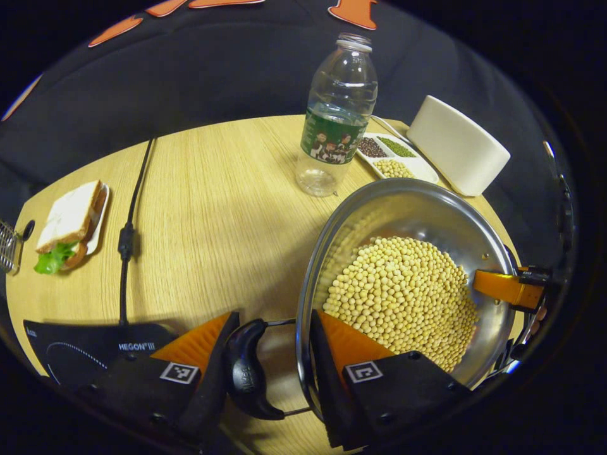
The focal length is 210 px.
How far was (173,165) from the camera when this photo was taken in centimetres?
24.5

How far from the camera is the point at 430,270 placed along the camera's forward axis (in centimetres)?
19.3

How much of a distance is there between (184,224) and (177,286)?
8.2cm

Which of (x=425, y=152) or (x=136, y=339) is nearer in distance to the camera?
(x=136, y=339)

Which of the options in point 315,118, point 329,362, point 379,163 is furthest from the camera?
point 379,163

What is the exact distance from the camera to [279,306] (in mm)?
169

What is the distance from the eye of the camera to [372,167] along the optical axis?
30.2cm

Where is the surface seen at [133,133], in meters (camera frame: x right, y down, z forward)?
(-0.356, -0.242, 0.268)

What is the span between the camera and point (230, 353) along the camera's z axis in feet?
0.289

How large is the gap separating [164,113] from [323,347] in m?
0.493

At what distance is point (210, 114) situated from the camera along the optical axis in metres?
0.337

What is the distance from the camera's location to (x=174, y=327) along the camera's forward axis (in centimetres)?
13.2

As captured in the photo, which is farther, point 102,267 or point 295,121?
point 295,121

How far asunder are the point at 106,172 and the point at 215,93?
0.286m

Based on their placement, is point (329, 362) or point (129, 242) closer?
point (329, 362)

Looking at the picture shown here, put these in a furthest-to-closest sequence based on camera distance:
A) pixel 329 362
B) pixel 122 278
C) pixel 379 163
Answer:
pixel 379 163 > pixel 122 278 > pixel 329 362

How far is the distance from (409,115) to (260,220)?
60.7cm

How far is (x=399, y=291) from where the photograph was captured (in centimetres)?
17.6

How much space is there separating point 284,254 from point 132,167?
30.3cm

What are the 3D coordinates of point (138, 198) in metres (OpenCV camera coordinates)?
(-0.219, -0.046, 0.201)

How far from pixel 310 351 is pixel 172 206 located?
22.8 cm

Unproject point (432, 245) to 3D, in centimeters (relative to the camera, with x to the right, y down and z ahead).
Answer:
(16.1, 2.4, 21.1)

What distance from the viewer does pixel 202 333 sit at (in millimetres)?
95
